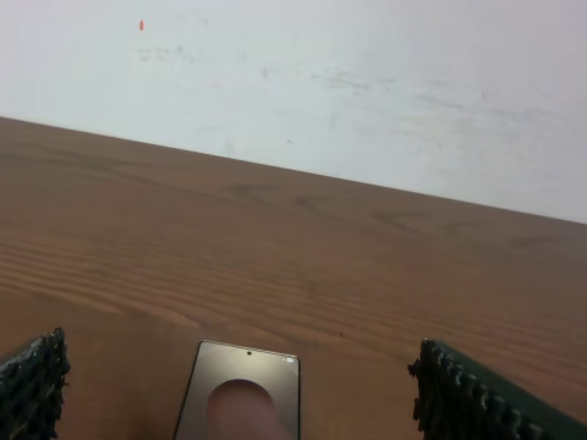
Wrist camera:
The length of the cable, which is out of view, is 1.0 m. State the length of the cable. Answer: 1.0 m
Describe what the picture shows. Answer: A phone with a rounded reddish shape on its screen lies on a brown wood-grained surface between two black textured gripper fingers, with a scuffed white surface behind.
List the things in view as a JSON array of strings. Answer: ["phone", "wooden surface", "white background surface", "black gripper fingers"]
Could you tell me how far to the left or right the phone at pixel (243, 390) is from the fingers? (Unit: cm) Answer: 0.4 centimetres to the left
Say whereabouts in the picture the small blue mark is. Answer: The small mark near the upper left is red, not blue.
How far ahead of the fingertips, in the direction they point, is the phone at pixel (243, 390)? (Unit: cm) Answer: 12.8 centimetres
